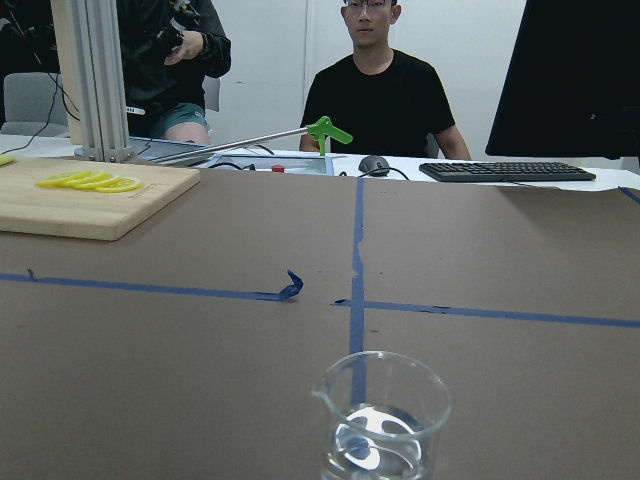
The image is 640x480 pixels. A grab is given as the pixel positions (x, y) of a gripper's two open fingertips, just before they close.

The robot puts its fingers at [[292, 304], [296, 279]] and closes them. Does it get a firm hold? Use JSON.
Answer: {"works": true}

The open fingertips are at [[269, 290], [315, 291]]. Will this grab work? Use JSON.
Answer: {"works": false, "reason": "slips"}

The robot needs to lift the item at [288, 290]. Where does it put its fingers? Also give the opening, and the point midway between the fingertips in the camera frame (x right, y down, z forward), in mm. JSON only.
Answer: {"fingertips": [[264, 306], [316, 277]], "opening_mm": 63, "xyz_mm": [-23, 42, 368]}

